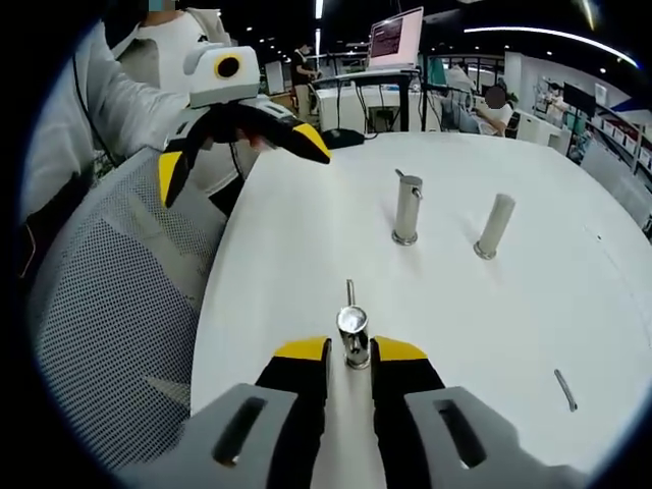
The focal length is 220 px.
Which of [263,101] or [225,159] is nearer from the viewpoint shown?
[263,101]

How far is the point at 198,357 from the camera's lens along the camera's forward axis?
132 mm

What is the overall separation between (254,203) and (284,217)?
73mm

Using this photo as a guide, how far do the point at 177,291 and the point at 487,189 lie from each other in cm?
43.3

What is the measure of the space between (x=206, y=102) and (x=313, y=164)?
23.7cm

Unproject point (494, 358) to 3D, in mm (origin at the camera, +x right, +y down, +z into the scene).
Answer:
(113, 81, 110)

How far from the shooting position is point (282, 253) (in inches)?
8.33

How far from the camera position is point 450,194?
263 mm

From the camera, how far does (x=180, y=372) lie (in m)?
0.140

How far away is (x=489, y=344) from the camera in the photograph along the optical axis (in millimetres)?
119

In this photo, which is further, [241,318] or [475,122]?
[475,122]

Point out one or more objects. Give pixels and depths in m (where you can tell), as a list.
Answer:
- table (305, 234): 0.228 m
- loose cotter pin (565, 390)

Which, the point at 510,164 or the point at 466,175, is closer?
the point at 466,175

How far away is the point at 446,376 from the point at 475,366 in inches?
0.93

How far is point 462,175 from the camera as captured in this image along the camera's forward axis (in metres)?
0.301

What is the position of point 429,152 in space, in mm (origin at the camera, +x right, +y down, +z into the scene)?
(182, -189, 379)

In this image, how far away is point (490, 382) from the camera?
9.8 centimetres

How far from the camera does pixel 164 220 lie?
190mm
